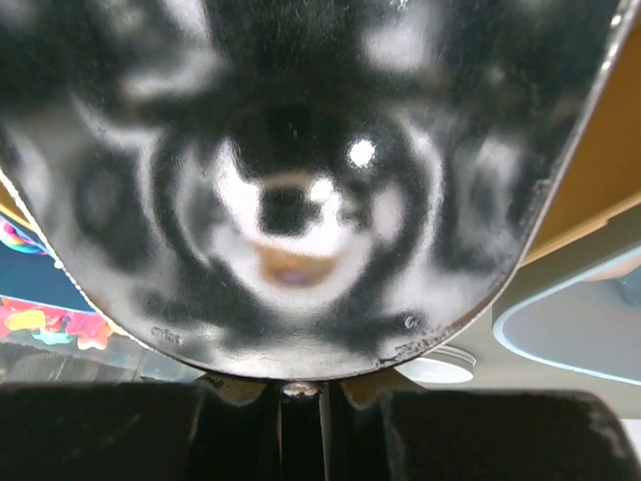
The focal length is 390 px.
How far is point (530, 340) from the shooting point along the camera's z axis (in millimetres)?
111

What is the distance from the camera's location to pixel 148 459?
30 millimetres

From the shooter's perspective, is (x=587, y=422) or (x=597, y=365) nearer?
(x=587, y=422)

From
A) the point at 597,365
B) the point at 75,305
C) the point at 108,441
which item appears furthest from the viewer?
the point at 75,305

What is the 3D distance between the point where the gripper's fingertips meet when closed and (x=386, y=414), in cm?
11.7

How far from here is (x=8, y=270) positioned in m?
0.177

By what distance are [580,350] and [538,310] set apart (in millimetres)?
18

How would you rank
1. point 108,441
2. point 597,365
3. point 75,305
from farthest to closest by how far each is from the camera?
point 75,305
point 597,365
point 108,441

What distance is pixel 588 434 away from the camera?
32 mm

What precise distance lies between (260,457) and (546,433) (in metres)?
0.031

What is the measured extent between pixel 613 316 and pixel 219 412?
0.444 ft

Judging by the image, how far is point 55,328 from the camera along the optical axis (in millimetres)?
214

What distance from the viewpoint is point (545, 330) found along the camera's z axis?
11.4 centimetres

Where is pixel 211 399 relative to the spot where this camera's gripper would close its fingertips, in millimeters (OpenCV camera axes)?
(-6, -7, -116)

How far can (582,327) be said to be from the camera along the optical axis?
11.9 cm

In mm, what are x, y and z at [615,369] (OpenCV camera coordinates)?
(89, 38, 117)

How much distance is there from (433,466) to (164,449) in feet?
0.068

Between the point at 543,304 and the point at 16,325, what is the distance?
9.55 inches

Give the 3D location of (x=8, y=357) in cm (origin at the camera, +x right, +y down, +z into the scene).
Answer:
(-16.4, 6.0, 20.4)

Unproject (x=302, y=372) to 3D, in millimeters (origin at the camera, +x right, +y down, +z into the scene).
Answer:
(-3, 24, 73)

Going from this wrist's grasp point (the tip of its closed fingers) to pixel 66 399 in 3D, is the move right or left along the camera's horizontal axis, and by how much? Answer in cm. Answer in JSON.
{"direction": "left", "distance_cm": 1.7}

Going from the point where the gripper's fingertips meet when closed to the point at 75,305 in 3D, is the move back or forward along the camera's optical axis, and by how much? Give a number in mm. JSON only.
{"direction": "forward", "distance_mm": 24}

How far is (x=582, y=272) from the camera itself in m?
0.065

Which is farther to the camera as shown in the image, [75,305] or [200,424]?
[75,305]

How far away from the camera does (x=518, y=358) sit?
0.923 ft

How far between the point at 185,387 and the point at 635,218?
64 millimetres
